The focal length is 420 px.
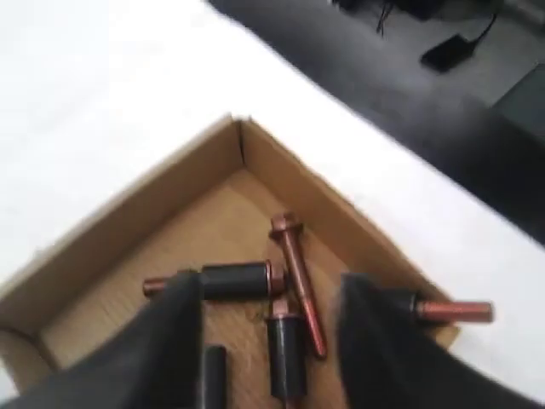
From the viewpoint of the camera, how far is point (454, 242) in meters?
0.248

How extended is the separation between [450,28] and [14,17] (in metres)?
1.292

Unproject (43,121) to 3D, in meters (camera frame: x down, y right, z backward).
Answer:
(-0.042, -0.151, -0.277)

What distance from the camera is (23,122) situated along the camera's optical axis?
0.276 metres

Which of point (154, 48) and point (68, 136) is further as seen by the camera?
point (154, 48)

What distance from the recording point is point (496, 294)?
0.235 m

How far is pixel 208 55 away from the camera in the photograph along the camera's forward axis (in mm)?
307

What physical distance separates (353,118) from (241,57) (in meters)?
0.094

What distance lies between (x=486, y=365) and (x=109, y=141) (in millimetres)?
254

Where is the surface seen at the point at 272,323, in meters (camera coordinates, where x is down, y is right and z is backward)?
(0.070, 0.000, -0.213)

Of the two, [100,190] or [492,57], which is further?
[492,57]

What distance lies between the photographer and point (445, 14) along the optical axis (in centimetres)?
133.7

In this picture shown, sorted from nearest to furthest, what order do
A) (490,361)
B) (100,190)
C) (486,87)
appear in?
(490,361) < (100,190) < (486,87)

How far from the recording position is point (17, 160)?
10.35 inches

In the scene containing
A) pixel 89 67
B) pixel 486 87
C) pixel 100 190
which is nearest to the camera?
pixel 100 190

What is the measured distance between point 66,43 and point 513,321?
0.340m

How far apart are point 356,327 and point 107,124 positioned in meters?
0.226

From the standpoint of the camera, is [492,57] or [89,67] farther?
[492,57]

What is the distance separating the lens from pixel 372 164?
0.271 meters

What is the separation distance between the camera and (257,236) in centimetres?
24.4

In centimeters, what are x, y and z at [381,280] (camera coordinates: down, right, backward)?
(4.8, 5.5, -21.4)

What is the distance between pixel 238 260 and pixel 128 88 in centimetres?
14.6

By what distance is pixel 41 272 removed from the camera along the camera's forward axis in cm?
19.6
